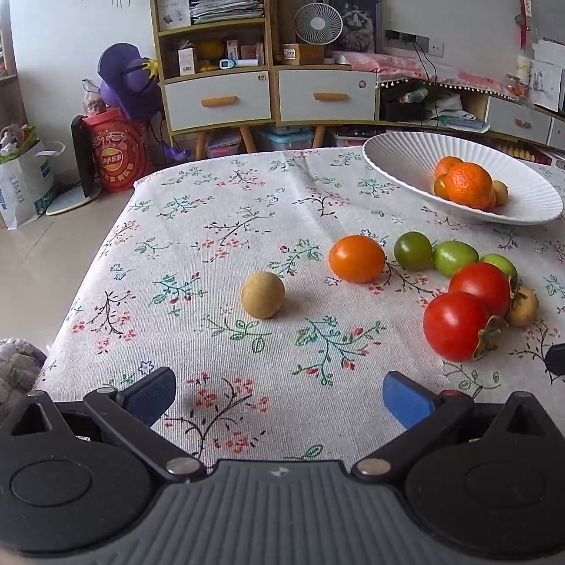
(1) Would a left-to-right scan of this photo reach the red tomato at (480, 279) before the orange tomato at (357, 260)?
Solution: no
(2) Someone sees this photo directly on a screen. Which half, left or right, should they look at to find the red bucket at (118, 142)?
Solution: left
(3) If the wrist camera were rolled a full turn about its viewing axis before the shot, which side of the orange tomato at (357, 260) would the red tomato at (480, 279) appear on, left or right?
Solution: right
